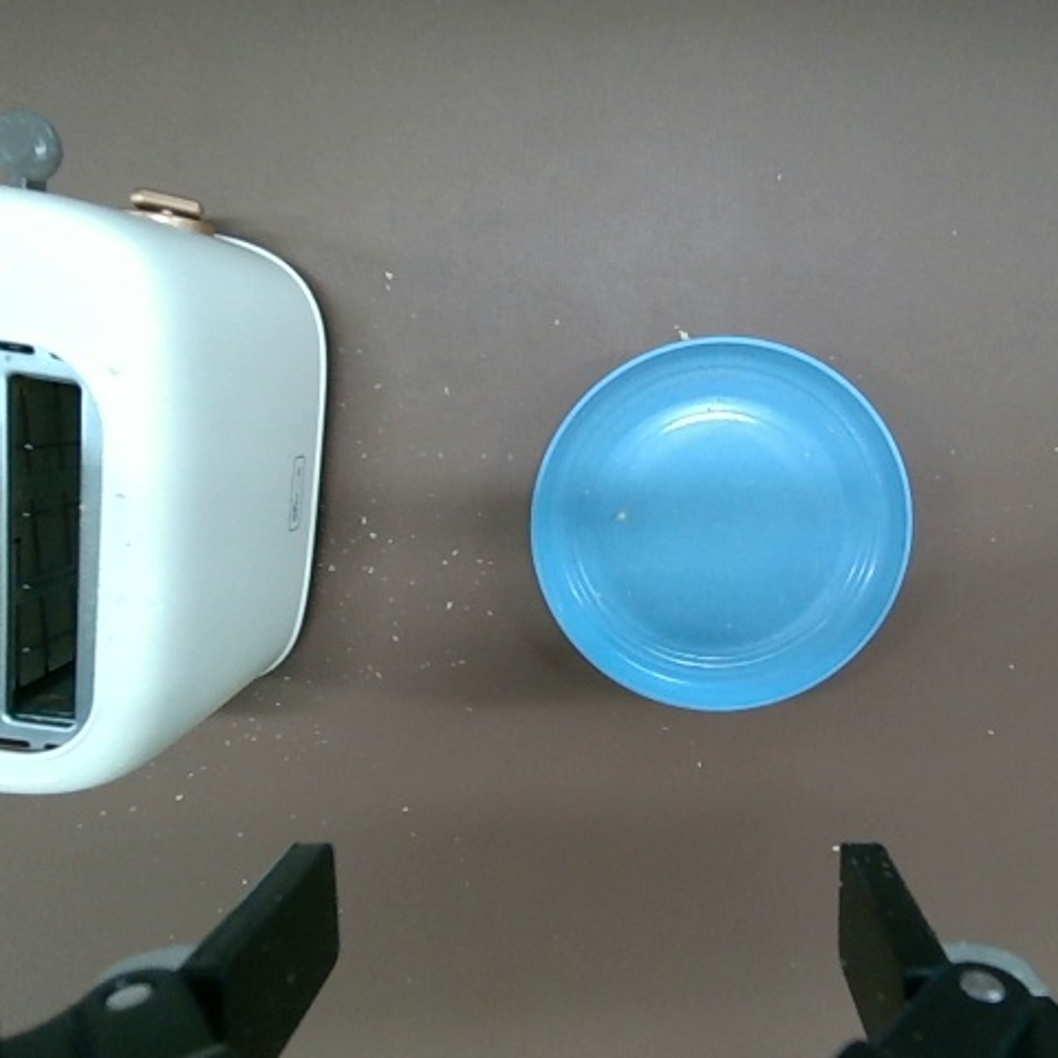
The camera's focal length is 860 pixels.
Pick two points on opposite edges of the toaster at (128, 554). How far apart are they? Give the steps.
Actual size ~ 20.8 cm
Edge pixels: (128, 210), (128, 770)
Apparent size = 770 - 210 = 560 px
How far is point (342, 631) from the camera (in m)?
0.478
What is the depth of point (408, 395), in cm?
45.2
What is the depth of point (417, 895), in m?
0.513
